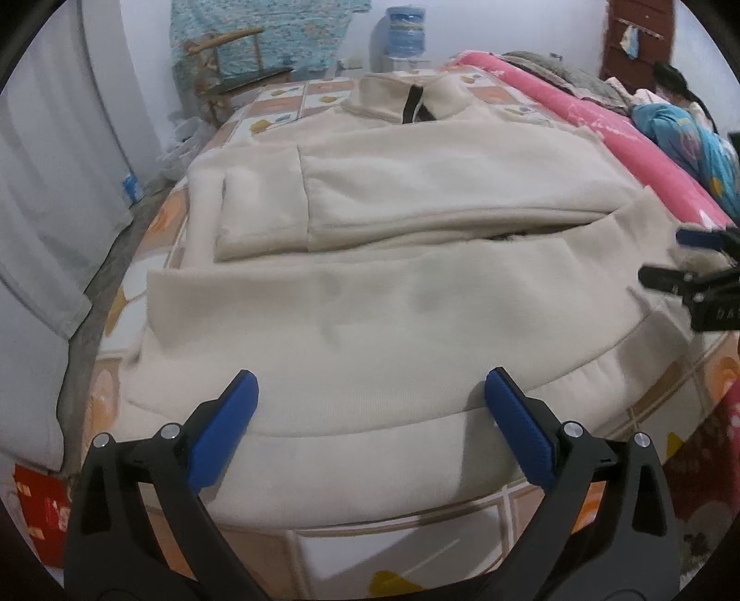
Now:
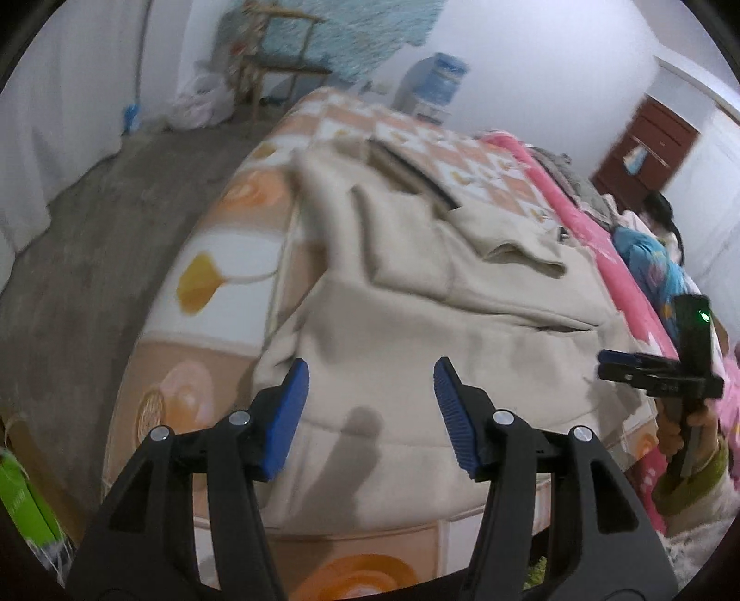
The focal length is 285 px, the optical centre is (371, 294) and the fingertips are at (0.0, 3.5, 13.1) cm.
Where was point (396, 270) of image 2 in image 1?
[233, 239]
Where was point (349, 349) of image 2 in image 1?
[172, 335]
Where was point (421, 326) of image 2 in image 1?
[245, 289]
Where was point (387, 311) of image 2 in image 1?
[201, 287]
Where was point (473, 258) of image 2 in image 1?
[350, 182]
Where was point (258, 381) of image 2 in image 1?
[120, 376]
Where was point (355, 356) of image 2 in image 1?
[181, 340]
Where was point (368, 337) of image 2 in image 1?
[187, 318]
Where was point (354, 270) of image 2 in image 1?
[204, 255]
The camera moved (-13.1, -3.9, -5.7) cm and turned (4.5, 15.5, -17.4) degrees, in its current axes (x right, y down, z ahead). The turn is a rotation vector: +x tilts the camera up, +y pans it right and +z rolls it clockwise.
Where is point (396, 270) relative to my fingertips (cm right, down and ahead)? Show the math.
Match in image 1: (233, 239)
Lens distortion: noticeable, but triangulation still works here
Without the rotation = (233, 239) rotated by (-4.5, -15.5, 17.4) degrees = (151, 196)
Disparity in x = 151 - 396 = -245 px
Pixels from centre = 151 - 371 = -220 px
Depth = (focal length * move right - pixels from centre * move ahead) / disparity = (285 * (-13.1) - (-220) * (-5.7)) / (-245) = (-3733.5 - 1254) / (-245) = -4987.5 / (-245) = 20.4 cm
Right of the camera = (x - centre x) * depth / focal length = (396 - 371) * 20.4 / 285 = 1.8 cm
Down from the camera = (y - centre y) * depth / focal length = (270 - 294) * 20.4 / 285 = -1.7 cm
Offset = (right, down, depth) - fingertips = (1.8, -1.7, 20.4) - (0.0, 3.5, 13.1) = (1.8, -5.2, 7.3) cm
Between the fingers? no
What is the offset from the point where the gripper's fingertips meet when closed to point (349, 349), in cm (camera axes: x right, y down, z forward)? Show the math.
Match in image 1: (172, 335)
Lens distortion: too large to triangulate
Depth ~ 16.5 cm
Right of the camera = (x - centre x) * depth / focal length = (349 - 371) * 16.5 / 285 = -1.3 cm
Down from the camera = (y - centre y) * depth / focal length = (349 - 294) * 16.5 / 285 = 3.2 cm
Offset = (right, down, depth) - fingertips = (-1.3, 3.2, 16.5) - (0.0, 3.5, 13.1) = (-1.3, -0.3, 3.4) cm
Between the fingers? no
